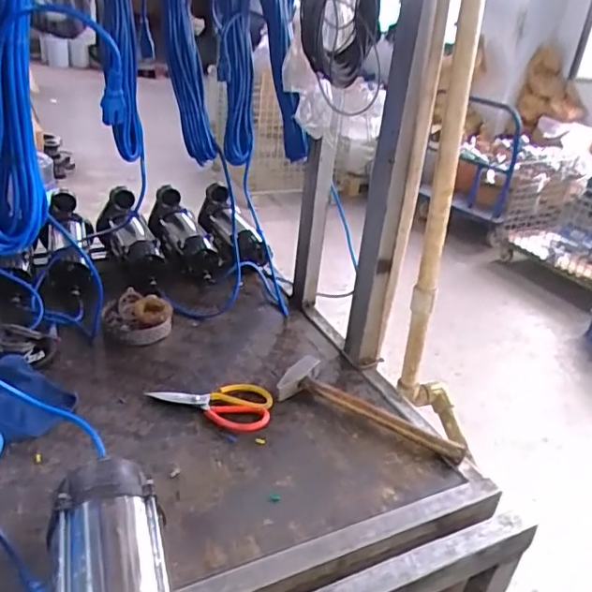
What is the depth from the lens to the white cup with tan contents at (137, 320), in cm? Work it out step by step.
Edge pixels: (102, 316), (172, 316)
Physical span parallel to the image plane ~ 14.1 cm
Span in the image = 172 - 102 = 70 px
Focal length ~ 570 px
Distance = focal length * physical span / span in the image = 570 * 14.1 / 70 = 114.8 cm
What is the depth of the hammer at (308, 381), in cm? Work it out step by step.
Edge pixels: (277, 383), (466, 451)
Physical span parallel to the image plane ~ 34.5 cm
Span in the image = sqrt((466 - 277)**2 + (451 - 383)**2) = 201 px
Distance = focal length * physical span / span in the image = 570 * 34.5 / 201 = 97.8 cm
